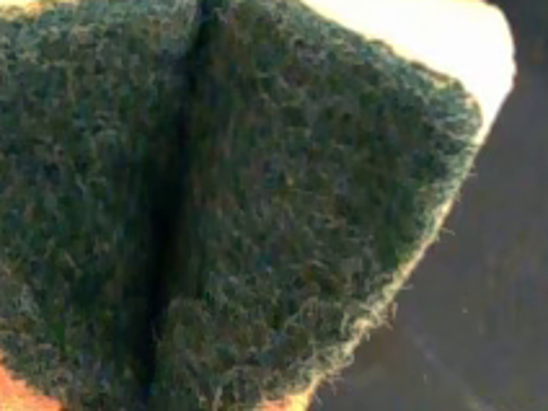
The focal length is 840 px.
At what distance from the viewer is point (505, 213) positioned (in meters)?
0.23

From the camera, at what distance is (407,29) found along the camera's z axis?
70 mm

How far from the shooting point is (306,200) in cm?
7.0

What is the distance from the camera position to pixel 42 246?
6.8cm

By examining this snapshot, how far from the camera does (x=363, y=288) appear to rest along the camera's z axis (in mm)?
73

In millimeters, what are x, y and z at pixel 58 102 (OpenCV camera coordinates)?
(-17, -8, 65)

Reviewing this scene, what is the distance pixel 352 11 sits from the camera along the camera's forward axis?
0.07 m

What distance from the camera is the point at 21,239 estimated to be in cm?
6.7

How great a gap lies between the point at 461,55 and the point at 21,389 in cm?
4.7

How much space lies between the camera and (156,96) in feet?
0.23

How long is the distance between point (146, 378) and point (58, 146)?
0.02 m

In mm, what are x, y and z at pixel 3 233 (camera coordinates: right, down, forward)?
(-22, 2, 67)

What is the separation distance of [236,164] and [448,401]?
7.49 inches

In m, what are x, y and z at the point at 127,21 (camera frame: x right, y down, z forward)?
(-0.012, -0.015, 0.066)

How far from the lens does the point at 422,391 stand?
0.788 feet

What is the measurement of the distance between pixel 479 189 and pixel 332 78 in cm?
16.8
